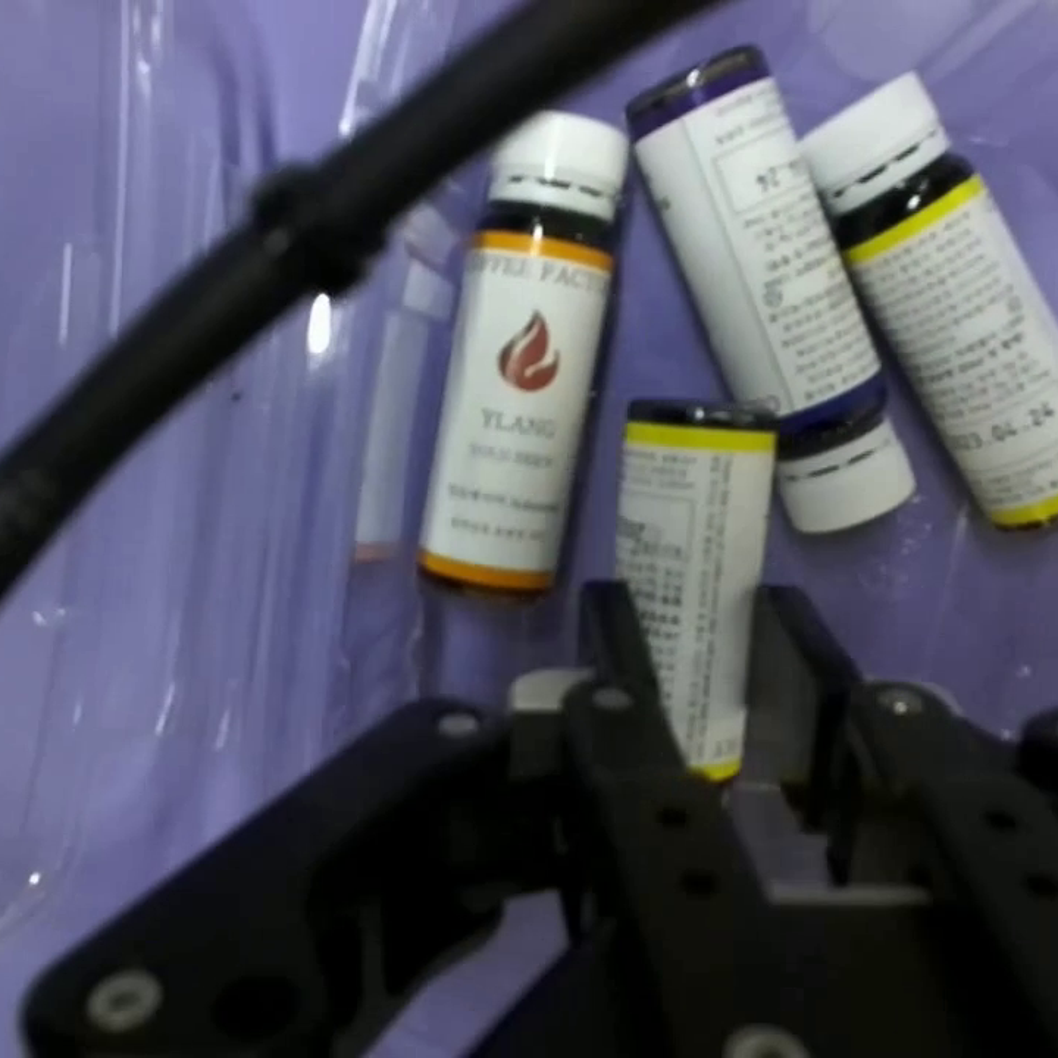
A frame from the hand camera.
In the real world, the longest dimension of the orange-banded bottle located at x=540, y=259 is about 3.0 in.
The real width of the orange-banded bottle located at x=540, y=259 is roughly 0.9 in.
